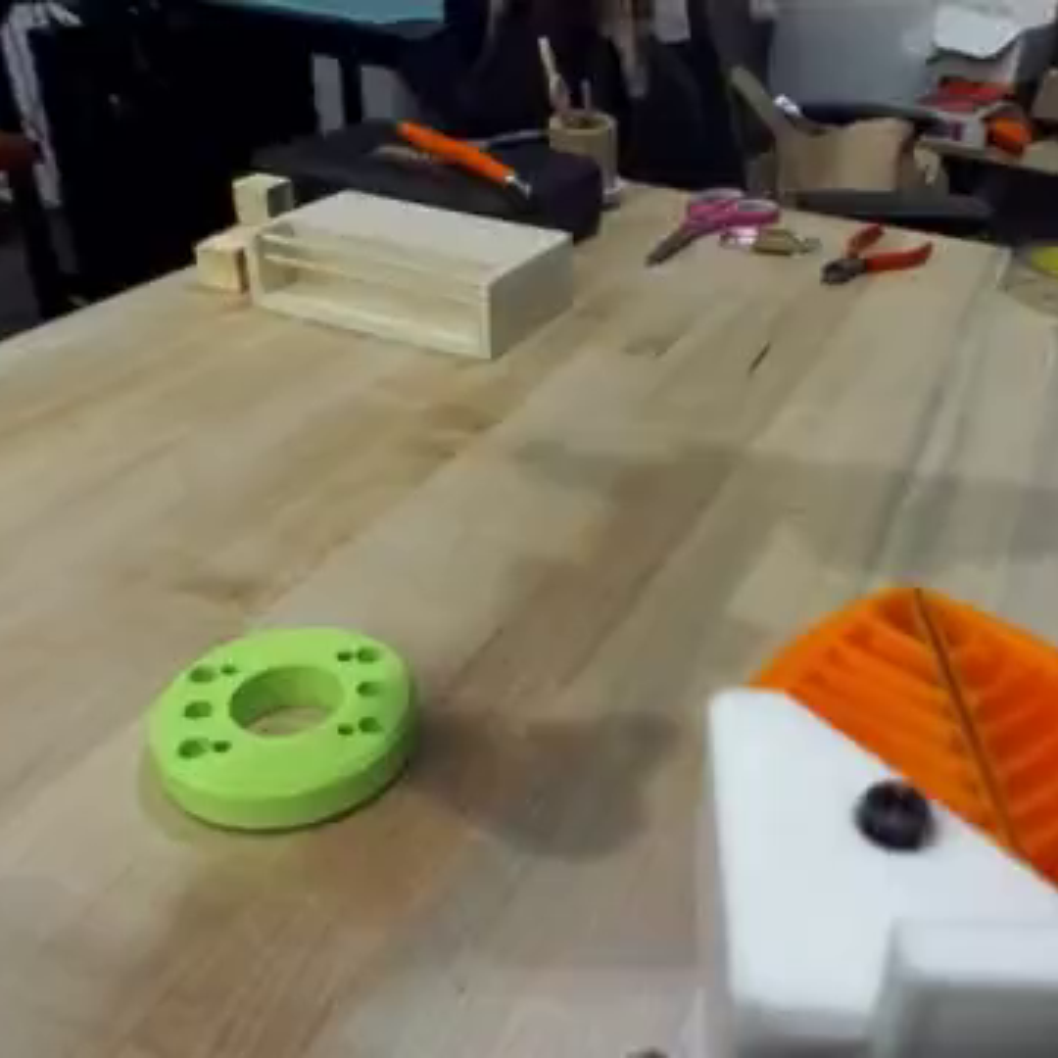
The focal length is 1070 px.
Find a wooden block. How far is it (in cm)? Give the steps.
Pixel: (448, 280)
Edge pixels: (250, 242), (567, 304)
Apparent size = sqrt((567 - 250)**2 + (304 - 242)**2) = 323 px
Physical size ~ 21.2 cm
Distance = focal length * physical size / apparent size = 1070 * 21.2 / 323 = 70.2 cm
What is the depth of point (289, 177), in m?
0.790
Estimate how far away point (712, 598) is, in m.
0.474
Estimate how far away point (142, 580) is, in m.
0.463
